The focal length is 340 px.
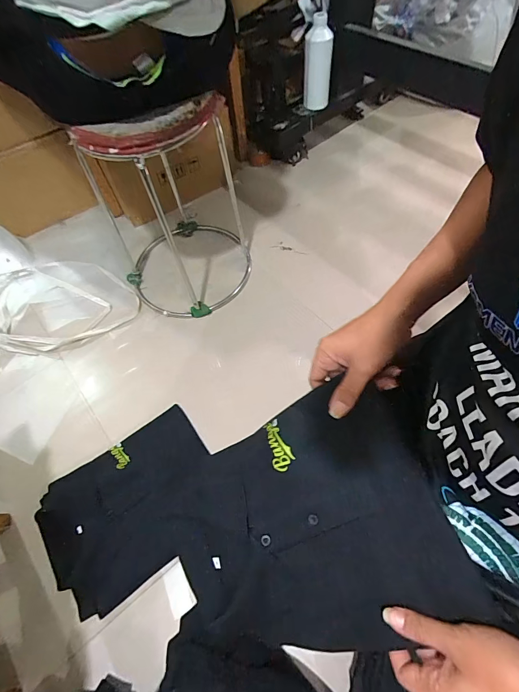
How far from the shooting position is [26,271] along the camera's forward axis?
3.283ft

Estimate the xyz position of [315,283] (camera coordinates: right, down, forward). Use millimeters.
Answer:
(161, -178, 973)

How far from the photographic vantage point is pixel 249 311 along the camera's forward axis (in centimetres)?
93.7

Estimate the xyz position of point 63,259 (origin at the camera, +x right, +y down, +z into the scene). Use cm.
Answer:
(-60.6, -26.7, 105.3)

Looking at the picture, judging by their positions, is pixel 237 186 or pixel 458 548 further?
pixel 237 186

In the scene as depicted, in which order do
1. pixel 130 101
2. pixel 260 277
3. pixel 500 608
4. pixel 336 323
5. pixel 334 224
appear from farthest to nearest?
pixel 334 224 → pixel 260 277 → pixel 336 323 → pixel 130 101 → pixel 500 608

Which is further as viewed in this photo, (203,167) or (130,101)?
(203,167)

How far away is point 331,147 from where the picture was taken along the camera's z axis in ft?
4.401

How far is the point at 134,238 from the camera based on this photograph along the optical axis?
108.9 cm

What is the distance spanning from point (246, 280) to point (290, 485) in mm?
665

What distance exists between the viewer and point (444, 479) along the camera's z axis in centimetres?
37.5

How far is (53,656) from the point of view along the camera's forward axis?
620 millimetres

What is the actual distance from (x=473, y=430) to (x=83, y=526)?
72.3cm

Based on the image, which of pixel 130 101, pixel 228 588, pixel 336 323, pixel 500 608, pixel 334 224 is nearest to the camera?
pixel 500 608

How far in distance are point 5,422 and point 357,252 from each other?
1021 millimetres

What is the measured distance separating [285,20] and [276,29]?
0.059 m

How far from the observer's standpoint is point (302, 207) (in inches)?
46.43

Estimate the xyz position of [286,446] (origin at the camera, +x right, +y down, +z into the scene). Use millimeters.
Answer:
(34, 128, 433)

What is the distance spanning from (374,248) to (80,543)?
103.8 centimetres

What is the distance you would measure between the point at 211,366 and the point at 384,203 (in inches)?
31.97

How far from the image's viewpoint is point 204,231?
1.097 m

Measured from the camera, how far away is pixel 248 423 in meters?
0.747

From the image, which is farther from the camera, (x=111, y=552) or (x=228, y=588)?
(x=111, y=552)
